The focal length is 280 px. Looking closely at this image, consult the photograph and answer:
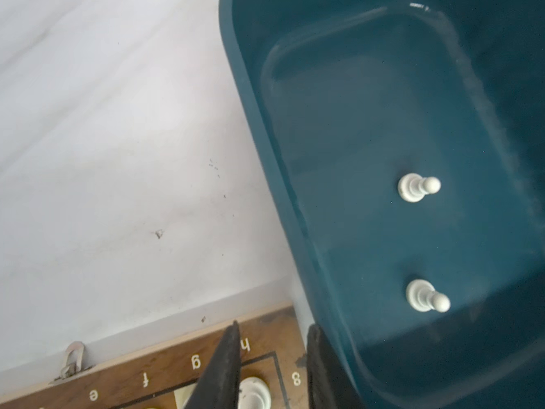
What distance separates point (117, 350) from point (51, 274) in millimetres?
56

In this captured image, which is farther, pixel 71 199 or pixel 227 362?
pixel 71 199

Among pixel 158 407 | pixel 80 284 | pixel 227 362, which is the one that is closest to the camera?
pixel 227 362

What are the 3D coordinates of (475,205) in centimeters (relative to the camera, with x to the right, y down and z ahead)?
(12.3, 0.0, 16.7)

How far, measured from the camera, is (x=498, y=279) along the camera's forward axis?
0.163m

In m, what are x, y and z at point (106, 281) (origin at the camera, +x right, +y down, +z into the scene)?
(-0.095, 0.040, 0.162)

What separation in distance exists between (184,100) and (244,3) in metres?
0.070

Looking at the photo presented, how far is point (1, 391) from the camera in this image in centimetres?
15.5

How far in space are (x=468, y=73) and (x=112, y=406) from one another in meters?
0.267

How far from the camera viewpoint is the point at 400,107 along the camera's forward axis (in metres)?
0.172

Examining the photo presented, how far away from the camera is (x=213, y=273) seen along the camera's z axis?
6.44 inches

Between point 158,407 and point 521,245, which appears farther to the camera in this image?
point 521,245

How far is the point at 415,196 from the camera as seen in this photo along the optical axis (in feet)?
0.531

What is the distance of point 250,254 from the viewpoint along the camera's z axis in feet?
0.541

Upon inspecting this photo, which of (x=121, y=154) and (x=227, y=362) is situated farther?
(x=121, y=154)

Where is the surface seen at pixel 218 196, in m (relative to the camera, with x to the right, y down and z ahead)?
(-0.033, -0.005, 0.168)

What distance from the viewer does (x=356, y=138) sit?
0.556 ft

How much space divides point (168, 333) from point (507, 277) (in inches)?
7.77

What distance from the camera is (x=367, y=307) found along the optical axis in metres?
0.160

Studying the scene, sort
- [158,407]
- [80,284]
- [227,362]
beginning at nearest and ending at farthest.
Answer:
[227,362], [158,407], [80,284]

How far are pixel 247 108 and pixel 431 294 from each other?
13.6 cm

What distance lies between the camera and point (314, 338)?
0.089m

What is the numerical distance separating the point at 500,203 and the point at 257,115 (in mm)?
161
